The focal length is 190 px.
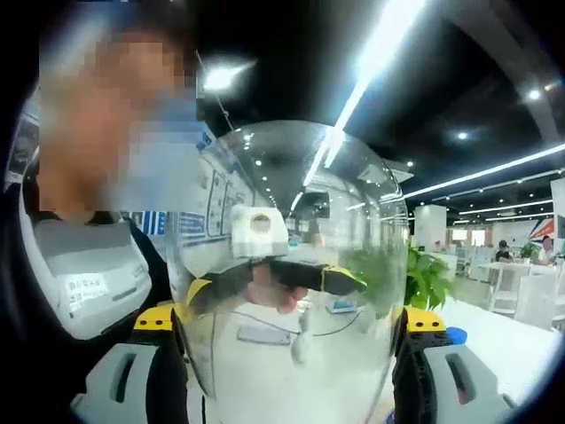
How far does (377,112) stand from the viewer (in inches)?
84.43

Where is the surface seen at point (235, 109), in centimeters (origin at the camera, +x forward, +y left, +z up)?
(267.1, 77.8, 167.2)

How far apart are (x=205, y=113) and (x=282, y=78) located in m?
1.24

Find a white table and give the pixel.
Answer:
[505,345]

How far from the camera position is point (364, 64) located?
4.594ft

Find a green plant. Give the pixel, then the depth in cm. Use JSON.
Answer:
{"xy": [427, 276], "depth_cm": 36.5}

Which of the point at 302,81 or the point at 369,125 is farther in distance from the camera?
the point at 369,125

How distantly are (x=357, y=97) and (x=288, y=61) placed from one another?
3.057ft

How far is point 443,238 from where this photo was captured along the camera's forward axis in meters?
4.37

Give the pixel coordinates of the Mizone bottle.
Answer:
(456, 335)

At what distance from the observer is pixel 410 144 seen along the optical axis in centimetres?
252.2

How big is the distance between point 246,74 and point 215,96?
0.67 m

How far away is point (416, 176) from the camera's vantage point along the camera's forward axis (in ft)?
11.23

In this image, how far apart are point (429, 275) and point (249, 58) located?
8.198ft

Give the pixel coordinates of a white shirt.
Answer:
[88,275]

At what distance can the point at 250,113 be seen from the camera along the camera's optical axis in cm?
276.7

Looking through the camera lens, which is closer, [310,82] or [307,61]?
[307,61]

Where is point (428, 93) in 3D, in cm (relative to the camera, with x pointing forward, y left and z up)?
(142.0, -177.1, 149.5)

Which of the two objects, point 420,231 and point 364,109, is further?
point 420,231

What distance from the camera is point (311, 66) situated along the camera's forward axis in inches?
65.91

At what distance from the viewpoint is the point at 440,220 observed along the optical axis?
4408 millimetres
